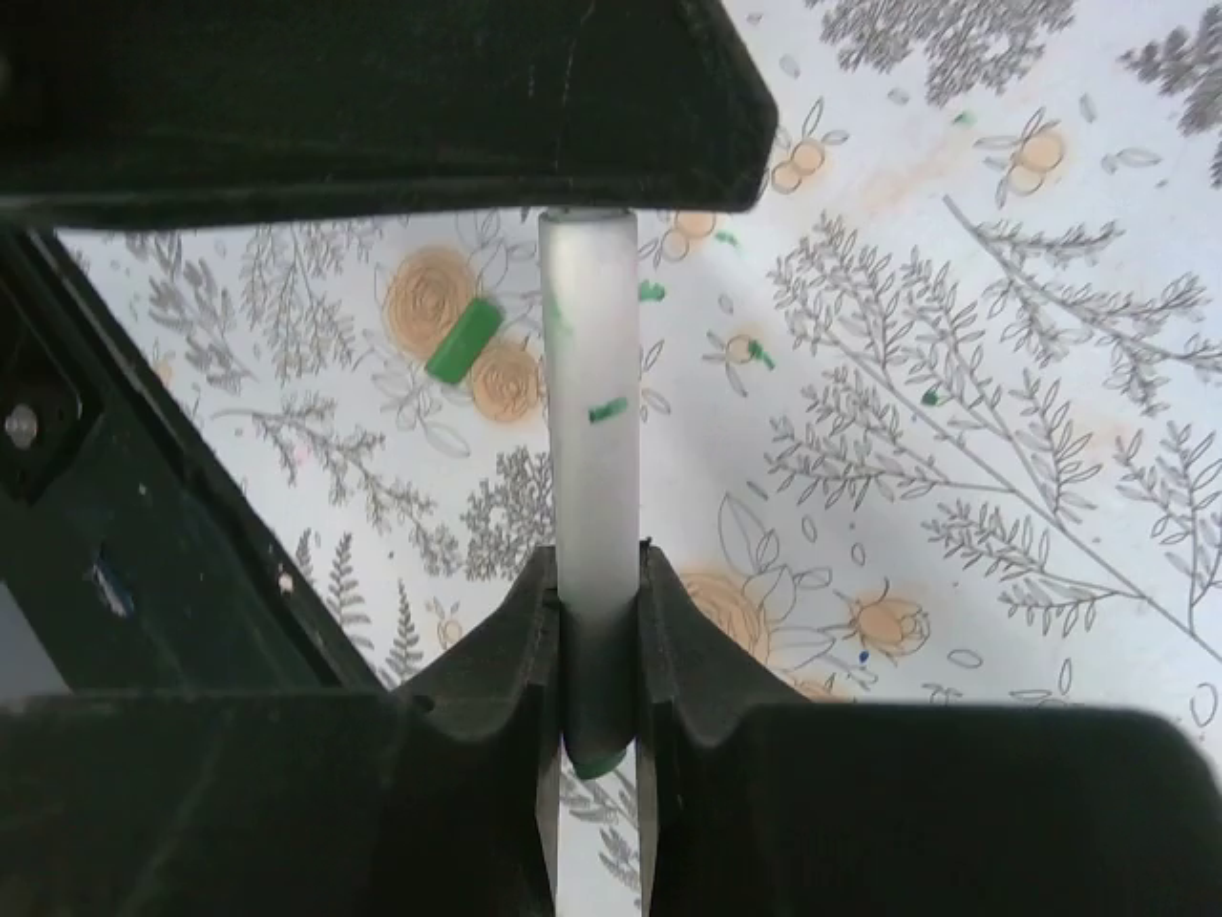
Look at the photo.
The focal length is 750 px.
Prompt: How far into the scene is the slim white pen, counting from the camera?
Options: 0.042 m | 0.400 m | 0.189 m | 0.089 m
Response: 0.089 m

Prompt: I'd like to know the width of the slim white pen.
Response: 0.011 m

